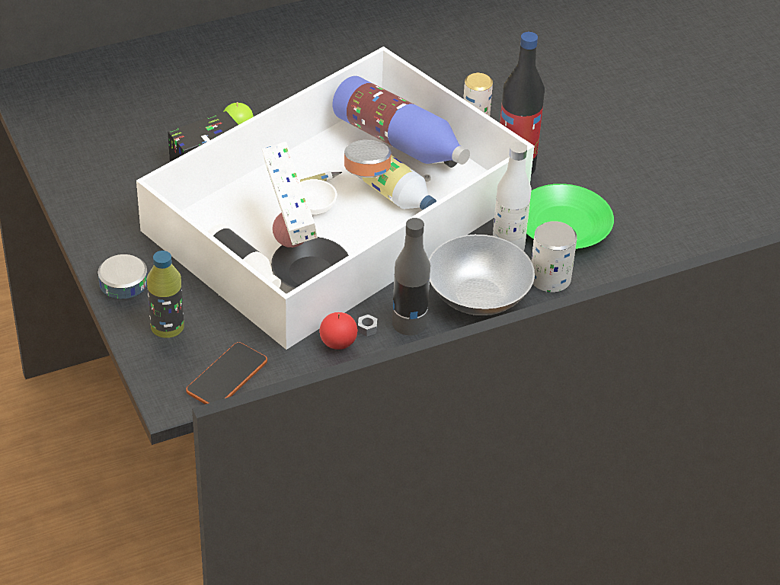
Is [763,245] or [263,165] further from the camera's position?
[263,165]

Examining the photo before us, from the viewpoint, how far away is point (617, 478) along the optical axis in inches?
120.54

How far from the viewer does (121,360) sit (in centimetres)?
304.8

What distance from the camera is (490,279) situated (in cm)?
321.2

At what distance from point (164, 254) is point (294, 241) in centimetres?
25.1

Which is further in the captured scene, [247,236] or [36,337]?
[36,337]

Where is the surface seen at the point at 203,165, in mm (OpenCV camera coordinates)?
(-338, -230, 3295)

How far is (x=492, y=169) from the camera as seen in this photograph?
127.97 inches

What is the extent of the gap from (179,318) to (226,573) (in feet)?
1.643

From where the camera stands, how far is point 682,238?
3.313m

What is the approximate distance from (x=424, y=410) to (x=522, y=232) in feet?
2.027

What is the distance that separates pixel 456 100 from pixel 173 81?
0.594 m

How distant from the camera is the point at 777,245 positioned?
281.2cm

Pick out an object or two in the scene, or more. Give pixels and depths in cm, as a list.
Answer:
- bowl (481, 273): 322.0 cm

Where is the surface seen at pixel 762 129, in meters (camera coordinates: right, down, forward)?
(0.730, -0.320, 3.551)

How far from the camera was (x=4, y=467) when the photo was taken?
401.7 centimetres

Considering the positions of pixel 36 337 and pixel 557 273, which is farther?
pixel 36 337

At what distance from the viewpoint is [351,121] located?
341.0cm
